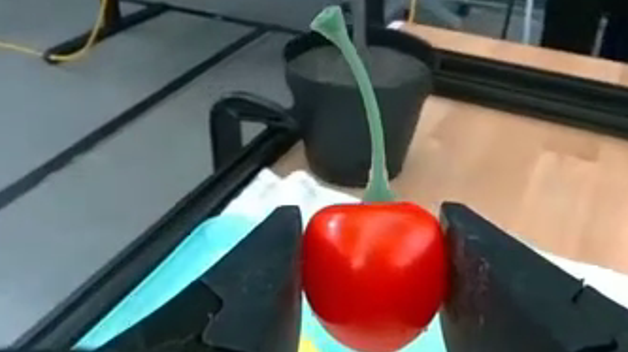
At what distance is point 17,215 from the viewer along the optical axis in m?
1.770

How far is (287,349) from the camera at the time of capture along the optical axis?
0.281 feet

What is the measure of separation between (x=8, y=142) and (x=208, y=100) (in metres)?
0.706

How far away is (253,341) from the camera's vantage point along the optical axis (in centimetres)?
6.4

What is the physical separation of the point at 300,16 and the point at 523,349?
3052 millimetres

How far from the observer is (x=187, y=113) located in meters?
2.237

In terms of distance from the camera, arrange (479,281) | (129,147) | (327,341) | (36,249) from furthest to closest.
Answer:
1. (129,147)
2. (36,249)
3. (327,341)
4. (479,281)

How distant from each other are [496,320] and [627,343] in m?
0.017

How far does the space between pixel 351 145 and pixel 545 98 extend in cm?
23.0

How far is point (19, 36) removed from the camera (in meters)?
2.814

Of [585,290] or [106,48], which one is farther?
[106,48]

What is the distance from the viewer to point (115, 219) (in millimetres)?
1752

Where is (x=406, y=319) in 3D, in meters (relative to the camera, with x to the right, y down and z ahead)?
(0.014, 0.022, 0.096)

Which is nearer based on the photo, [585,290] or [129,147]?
[585,290]

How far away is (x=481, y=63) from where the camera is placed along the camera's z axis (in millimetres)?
639

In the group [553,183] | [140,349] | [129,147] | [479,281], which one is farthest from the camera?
[129,147]

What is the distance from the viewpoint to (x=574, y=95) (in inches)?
22.88

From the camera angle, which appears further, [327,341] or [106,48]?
[106,48]

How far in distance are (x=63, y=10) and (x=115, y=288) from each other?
10.208ft

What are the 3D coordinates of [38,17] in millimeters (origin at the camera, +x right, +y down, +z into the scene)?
(-1388, -799, 3019)

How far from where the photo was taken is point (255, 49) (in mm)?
2724

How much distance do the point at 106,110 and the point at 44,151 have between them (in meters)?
0.307

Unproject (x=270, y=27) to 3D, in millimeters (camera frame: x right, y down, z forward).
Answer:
(-209, -718, 2899)
